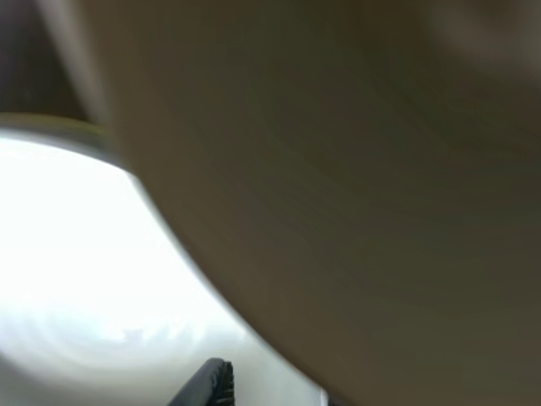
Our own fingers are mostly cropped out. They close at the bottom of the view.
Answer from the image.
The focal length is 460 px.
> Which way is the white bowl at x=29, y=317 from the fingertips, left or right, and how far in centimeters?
left by 7.5
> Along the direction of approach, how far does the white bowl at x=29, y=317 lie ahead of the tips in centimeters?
4.3
